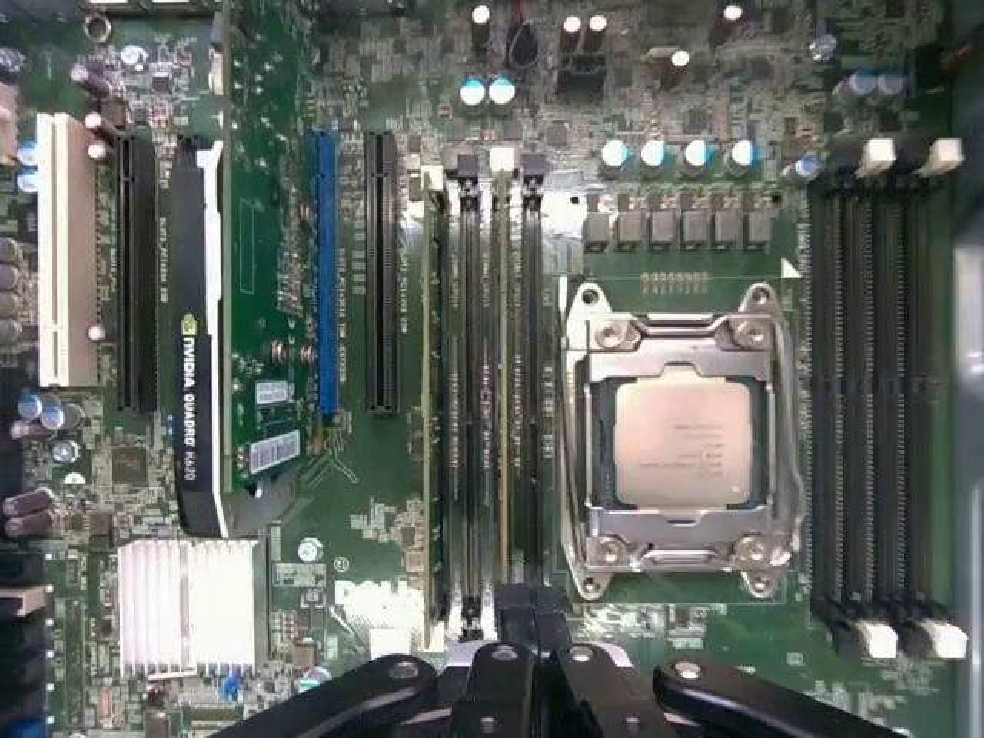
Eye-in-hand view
How wide does the hand have to open to take the square CPU socket located at (684, 423), in millimetres? Just the number. -> 45
What's the range from the camera to the square CPU socket located at (684, 423), in millimetres? Just the number. -> 193
